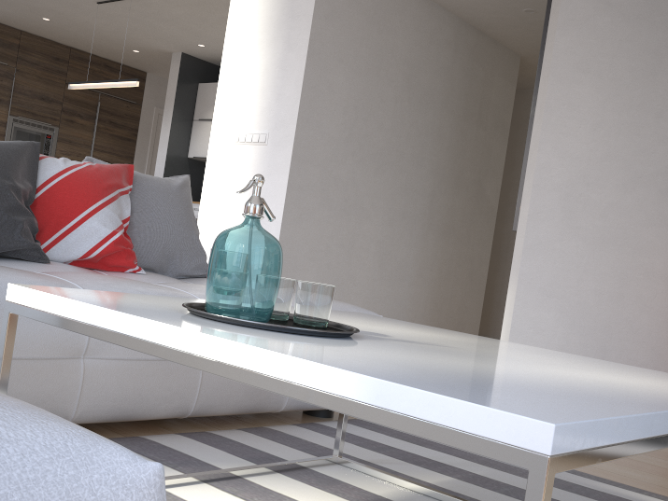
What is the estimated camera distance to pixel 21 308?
1.49 meters

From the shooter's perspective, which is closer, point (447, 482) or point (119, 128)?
point (447, 482)

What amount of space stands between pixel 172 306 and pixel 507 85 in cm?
570

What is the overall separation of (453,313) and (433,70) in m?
1.89

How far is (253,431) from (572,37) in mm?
3101

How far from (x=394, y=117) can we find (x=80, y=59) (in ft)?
16.0

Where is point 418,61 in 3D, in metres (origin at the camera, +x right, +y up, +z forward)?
(0.58, 1.32, 5.82)

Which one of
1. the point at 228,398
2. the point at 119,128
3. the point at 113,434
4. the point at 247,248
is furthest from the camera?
the point at 119,128

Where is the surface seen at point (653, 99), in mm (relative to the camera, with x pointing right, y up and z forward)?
(1766, 836, 4670)

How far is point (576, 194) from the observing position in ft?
15.2

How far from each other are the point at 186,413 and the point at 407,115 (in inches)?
149

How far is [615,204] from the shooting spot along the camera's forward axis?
4651 millimetres

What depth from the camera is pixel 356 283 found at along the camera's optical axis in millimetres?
5553

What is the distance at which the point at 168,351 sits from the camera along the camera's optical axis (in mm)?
1225

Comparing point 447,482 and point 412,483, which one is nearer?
point 412,483

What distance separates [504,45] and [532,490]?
625 centimetres

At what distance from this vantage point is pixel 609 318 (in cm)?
465

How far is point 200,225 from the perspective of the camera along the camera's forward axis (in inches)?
212

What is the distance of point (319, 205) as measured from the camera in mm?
5180

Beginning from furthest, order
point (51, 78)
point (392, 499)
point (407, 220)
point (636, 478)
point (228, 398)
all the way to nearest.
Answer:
point (51, 78), point (407, 220), point (636, 478), point (228, 398), point (392, 499)

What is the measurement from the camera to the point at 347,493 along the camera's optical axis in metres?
2.05

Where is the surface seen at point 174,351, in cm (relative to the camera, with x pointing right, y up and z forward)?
(-24, -15, 122)

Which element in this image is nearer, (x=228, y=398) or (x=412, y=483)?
(x=412, y=483)
